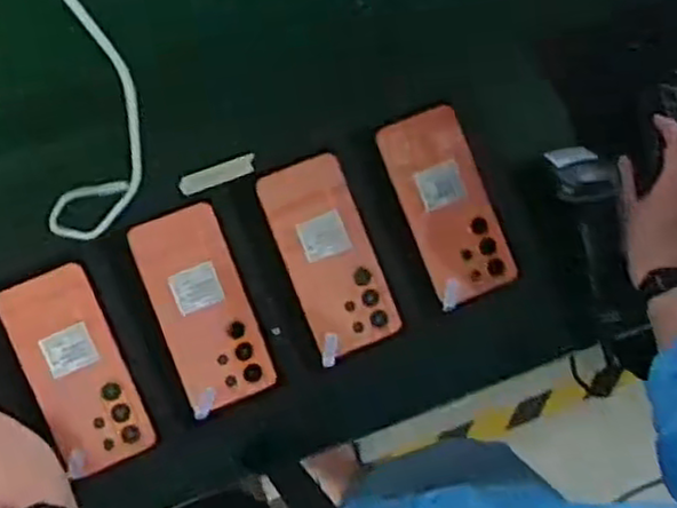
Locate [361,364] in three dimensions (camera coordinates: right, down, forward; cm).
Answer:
(2.0, 9.5, 69.3)

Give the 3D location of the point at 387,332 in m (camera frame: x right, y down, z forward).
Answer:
(0.042, 0.068, 0.693)

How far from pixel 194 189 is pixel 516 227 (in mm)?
283

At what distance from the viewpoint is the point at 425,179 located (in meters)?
0.70

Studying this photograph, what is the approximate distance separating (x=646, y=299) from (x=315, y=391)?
295mm

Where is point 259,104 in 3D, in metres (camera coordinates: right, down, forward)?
(-0.067, -0.126, 0.677)

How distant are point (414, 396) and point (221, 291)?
18.9cm

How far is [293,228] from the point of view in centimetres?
69.1

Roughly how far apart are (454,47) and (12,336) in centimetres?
45.1

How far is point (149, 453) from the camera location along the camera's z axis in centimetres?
66.9

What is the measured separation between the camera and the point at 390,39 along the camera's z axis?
2.316 ft

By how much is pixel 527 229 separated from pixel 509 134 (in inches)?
3.42

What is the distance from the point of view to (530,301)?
70.4 centimetres

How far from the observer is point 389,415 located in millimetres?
690

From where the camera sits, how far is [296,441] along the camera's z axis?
2.229ft

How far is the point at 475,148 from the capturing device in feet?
2.35

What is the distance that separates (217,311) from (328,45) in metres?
0.25

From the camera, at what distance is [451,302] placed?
70.1 cm
